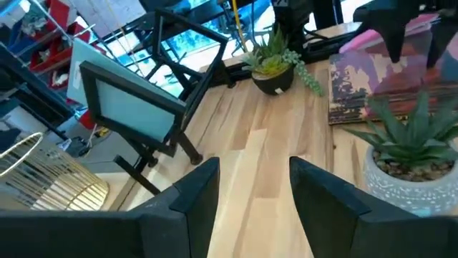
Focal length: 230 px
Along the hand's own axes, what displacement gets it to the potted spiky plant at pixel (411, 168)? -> Right 7.9 in / down 3.0 in / forward 5.6 in
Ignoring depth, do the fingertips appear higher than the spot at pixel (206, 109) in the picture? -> No
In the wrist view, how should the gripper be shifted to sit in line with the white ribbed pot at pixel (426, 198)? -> Right 8.0 in / down 3.8 in
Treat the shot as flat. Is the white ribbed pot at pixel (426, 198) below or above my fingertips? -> Below
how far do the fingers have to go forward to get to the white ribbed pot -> 4.5 in
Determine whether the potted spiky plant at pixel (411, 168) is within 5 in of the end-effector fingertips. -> No
